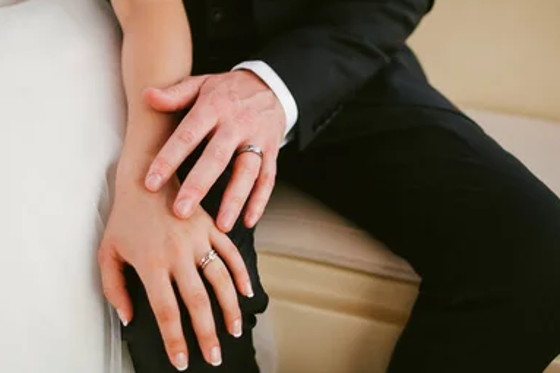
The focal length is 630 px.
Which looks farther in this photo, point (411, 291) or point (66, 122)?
point (411, 291)

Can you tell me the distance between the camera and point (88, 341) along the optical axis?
22.0 inches

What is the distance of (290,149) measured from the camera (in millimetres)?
825

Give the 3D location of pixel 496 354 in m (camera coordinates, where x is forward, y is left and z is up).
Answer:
(0.71, -0.24, -0.18)

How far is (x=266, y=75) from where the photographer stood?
69 cm

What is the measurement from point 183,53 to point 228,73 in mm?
58

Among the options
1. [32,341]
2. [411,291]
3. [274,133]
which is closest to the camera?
[32,341]

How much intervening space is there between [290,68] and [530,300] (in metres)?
0.36

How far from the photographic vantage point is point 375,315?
0.80 meters

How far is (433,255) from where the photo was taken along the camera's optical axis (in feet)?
2.41

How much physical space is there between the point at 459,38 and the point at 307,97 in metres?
0.57

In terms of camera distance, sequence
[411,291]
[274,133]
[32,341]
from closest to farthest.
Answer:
1. [32,341]
2. [274,133]
3. [411,291]

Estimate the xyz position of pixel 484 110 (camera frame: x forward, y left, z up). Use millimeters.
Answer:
(1180, -371, 139)

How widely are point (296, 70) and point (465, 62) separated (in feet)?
1.90

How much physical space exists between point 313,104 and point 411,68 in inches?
10.3

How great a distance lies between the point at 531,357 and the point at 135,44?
0.55 metres

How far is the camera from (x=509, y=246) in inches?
27.7

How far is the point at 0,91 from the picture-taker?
60 centimetres

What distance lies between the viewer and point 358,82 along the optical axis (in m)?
0.76

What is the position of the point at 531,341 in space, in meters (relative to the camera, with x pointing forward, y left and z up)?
(0.70, -0.27, -0.17)

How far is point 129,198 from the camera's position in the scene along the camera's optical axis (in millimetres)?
573

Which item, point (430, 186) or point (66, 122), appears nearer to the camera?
point (66, 122)

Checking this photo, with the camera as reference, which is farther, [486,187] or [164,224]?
[486,187]
